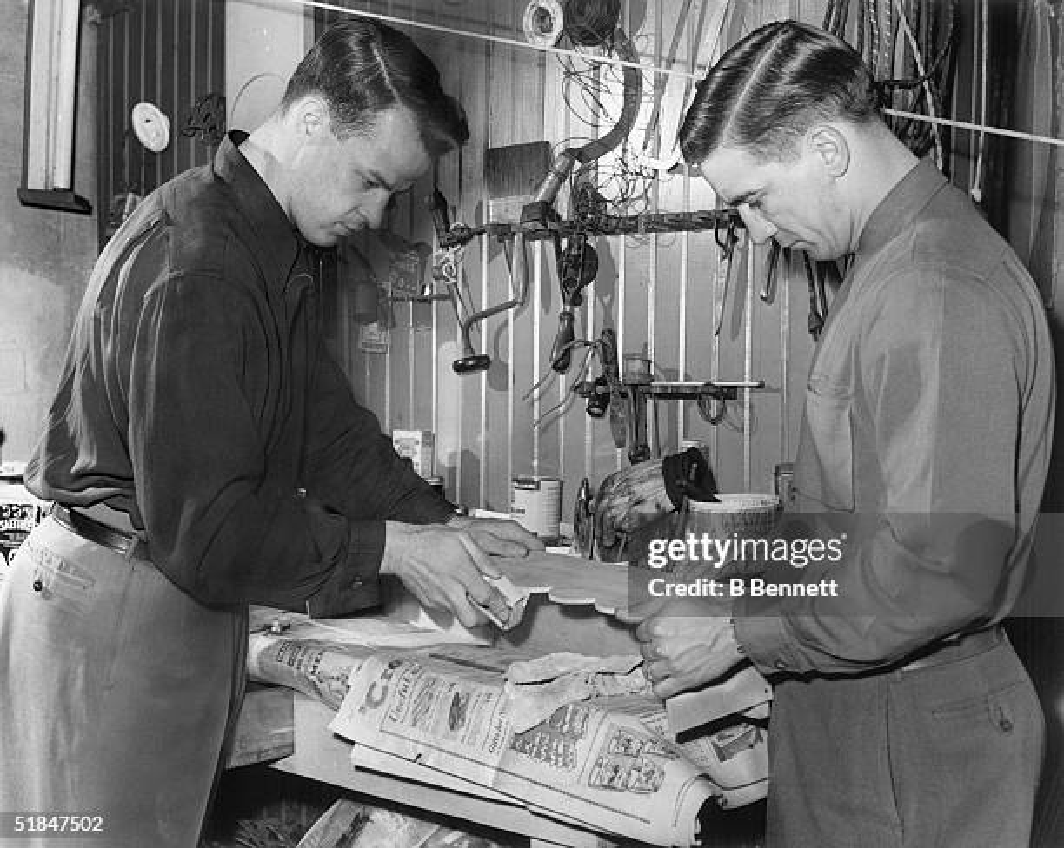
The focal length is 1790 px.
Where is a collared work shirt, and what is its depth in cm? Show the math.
Position in the image: (917, 440)
Endpoints: (864, 669), (965, 197)
Size in the image = √((965 - 864)² + (669 - 197)²) = 483 px
Physical size ≈ 55.3 cm
Depth = focal length · physical size / size in the image = 1790 · 55.3 / 483 = 204.9 cm
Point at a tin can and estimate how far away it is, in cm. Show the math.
Position in the image: (538, 506)
Endpoints: (524, 477), (553, 543)
Size in the image = √((553 - 524)² + (543 - 477)²) = 72 px
Physical size ≈ 12.1 cm
Depth = focal length · physical size / size in the image = 1790 · 12.1 / 72 = 300.8 cm
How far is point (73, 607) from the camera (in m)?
2.35
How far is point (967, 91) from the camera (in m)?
2.73
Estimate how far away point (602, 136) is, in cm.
301.2
